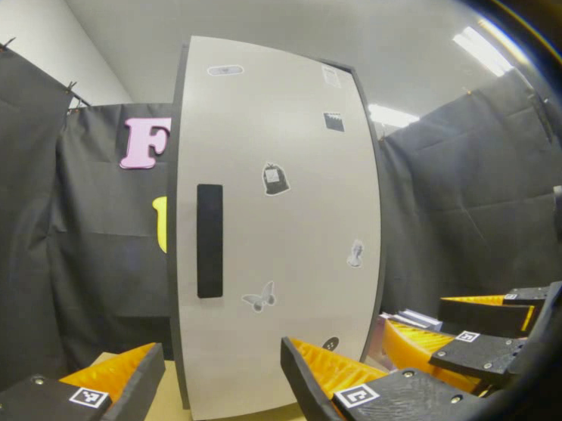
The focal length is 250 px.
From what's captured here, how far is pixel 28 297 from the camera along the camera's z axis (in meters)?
0.53

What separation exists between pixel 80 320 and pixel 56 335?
0.18 meters

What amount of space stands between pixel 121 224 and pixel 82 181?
338 millimetres

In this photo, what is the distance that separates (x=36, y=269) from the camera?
62.5 cm

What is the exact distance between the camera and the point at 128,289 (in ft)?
2.88

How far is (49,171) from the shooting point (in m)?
0.77

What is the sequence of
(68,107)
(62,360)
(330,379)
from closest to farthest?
1. (330,379)
2. (62,360)
3. (68,107)

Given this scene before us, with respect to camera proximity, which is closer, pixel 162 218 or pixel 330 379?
pixel 330 379

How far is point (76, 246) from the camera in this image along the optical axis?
2.655 feet

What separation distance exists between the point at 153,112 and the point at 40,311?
4.423 feet

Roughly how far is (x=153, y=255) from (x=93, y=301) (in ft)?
1.35

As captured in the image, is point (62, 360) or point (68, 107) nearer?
point (62, 360)

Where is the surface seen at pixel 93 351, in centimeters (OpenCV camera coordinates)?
(-88.4, 82.6, 73.5)

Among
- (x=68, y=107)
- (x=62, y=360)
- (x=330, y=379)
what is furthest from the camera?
(x=68, y=107)

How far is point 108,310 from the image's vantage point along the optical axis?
817 millimetres

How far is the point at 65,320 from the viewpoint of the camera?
27.62 inches

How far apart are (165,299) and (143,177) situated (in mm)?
691

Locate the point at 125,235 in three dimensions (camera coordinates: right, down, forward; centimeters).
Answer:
(-70.6, 12.9, 93.4)

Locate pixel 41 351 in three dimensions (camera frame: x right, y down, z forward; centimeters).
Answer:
(-101.2, 74.2, 47.7)

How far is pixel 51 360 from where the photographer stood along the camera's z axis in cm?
50.8

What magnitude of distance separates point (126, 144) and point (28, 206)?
0.64 metres

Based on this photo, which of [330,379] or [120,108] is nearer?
[330,379]

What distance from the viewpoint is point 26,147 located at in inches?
23.54
